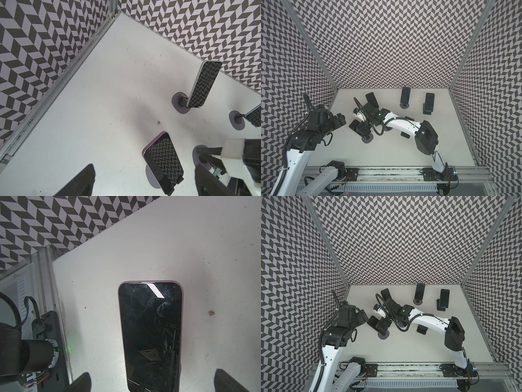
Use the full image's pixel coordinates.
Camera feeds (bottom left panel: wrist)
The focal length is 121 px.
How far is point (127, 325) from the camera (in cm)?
14.5
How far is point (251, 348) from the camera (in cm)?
21.5
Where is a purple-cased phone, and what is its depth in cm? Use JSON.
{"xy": [150, 339], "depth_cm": 14.2}
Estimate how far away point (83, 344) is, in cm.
28.7
